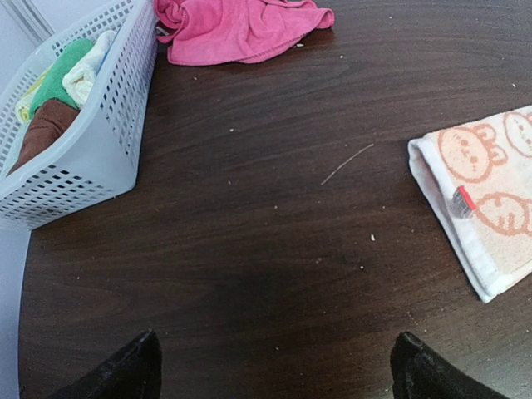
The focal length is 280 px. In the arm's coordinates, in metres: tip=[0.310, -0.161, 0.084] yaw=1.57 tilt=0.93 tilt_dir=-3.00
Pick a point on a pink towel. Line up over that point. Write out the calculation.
Pink towel: at (214, 32)
Spot straight below the gripper: (297, 350)
Offset right in the image ≈ -0.094 m
Offset up in the image ≈ 0.359 m
Image right, in the arm's axes = (cos(yaw), sin(yaw)) = (cos(1.57), sin(1.57)) = (0.001, 1.000)
Image up, in the arm's axes = (-sin(yaw), cos(yaw)) = (-1.000, 0.001)
Move = offset right × image right + offset up × image up = -0.094 × (0.001, 1.000) + 0.359 × (-1.000, 0.001) = (-0.359, -0.094) m
Goal = tip + move = (0.310, -0.161) + (-0.359, -0.094) = (-0.049, -0.255) m
Length of the move = √((-0.359)² + (-0.094)²) = 0.371 m
Lined up to begin with (within 0.02 m)? 0.371 ≥ 0.02, so no
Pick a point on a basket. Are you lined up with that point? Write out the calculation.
Basket: at (89, 166)
Spot straight below the gripper: (297, 350)
Offset right in the image ≈ -0.143 m
Offset up in the image ≈ 0.112 m
Image right, in the arm's axes = (cos(yaw), sin(yaw)) = (cos(1.57), sin(1.57)) = (0.001, 1.000)
Image up, in the arm's axes = (-sin(yaw), cos(yaw)) = (-1.000, 0.001)
Move = offset right × image right + offset up × image up = -0.143 × (0.001, 1.000) + 0.112 × (-1.000, 0.001) = (-0.112, -0.143) m
Goal = tip + move = (0.310, -0.161) + (-0.112, -0.143) = (0.198, -0.304) m
Length of the move = √((-0.112)² + (-0.143)²) = 0.182 m
Lined up (within 0.02 m)? 0.182 ≥ 0.02, so no
